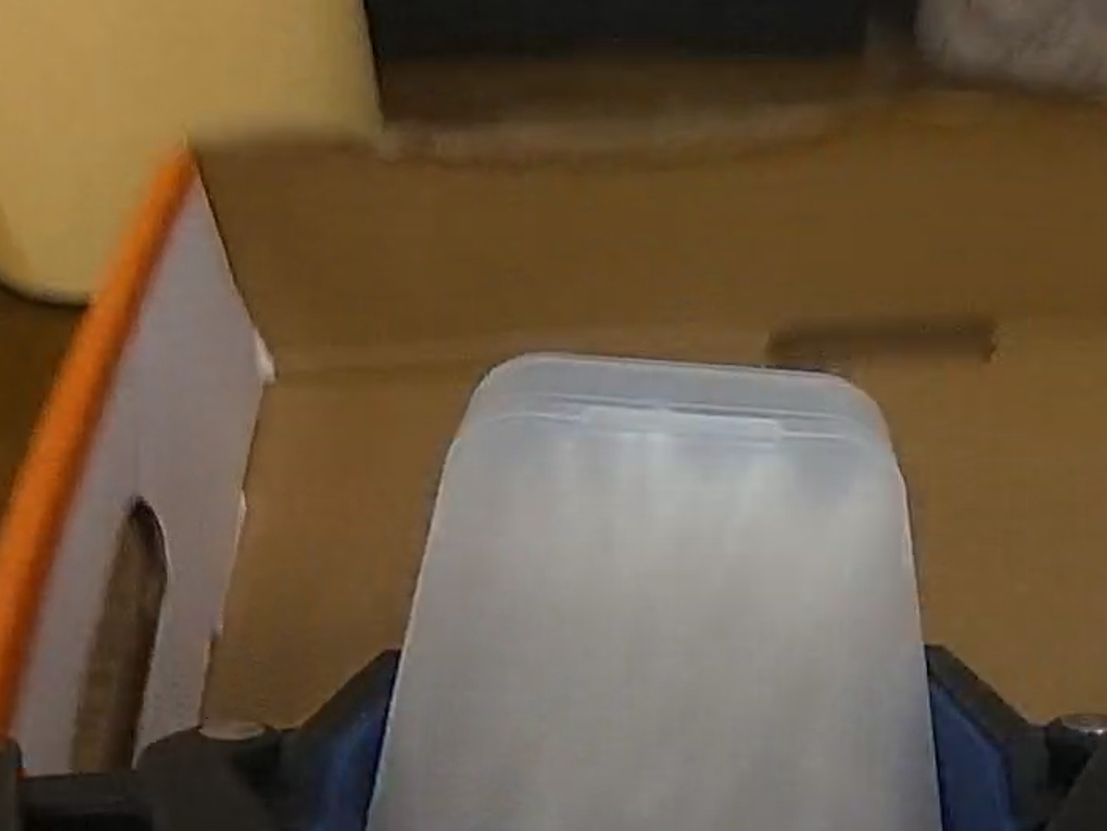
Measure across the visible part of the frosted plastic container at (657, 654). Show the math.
Physical size: about 5.8 cm
Opposite edges: (397, 672), (926, 681)
Apparent size = sqrt((926 - 397)^2 + (681 - 672)^2) = 529 px
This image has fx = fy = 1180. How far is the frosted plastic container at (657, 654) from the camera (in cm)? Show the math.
Distance from the camera = focal length * physical size / apparent size = 1180 * 5.8 / 529 = 12.9 cm
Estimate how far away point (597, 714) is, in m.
0.120
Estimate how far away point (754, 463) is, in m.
0.149
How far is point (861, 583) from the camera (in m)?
0.136
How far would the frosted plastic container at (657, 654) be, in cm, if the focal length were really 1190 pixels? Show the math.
Distance from the camera = focal length * physical size / apparent size = 1190 * 5.8 / 529 = 13.0 cm
